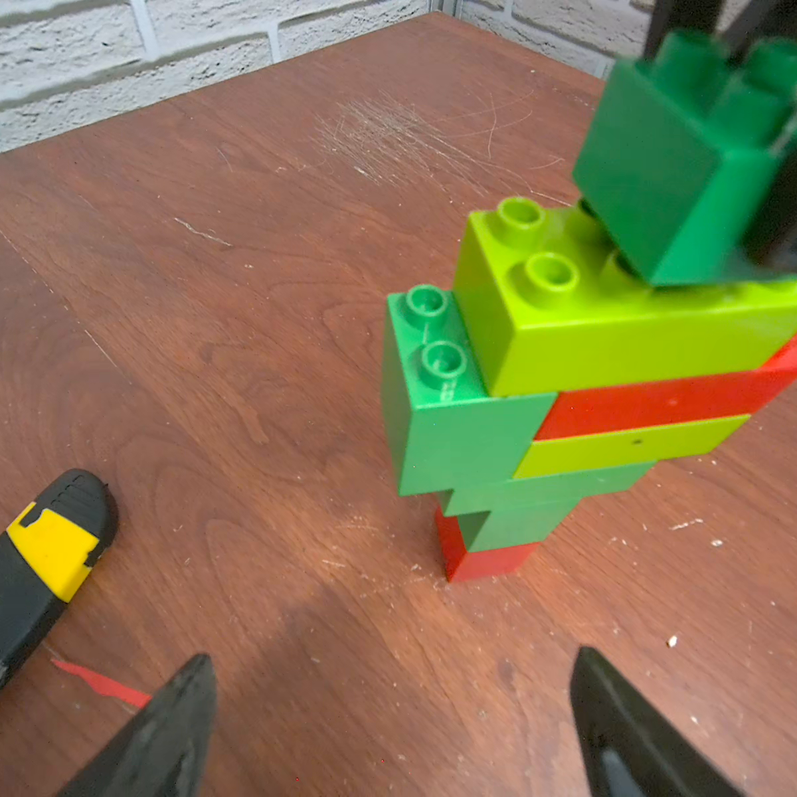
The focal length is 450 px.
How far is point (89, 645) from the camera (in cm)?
17.9
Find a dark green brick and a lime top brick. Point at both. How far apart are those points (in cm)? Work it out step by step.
Dark green brick: pixel (668, 160), depth ≈ 6.7 cm
Lime top brick: pixel (632, 332), depth ≈ 7.7 cm
Offset across the image ≈ 2.2 cm
Depth offset = 7.7 − 6.7 = 1.0 cm
Straight-line distance = √(offset across the image² + depth offset²) = √(2.2² + 1.0²) = 2.4 cm
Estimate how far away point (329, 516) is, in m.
0.215
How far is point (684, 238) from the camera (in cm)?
6.7
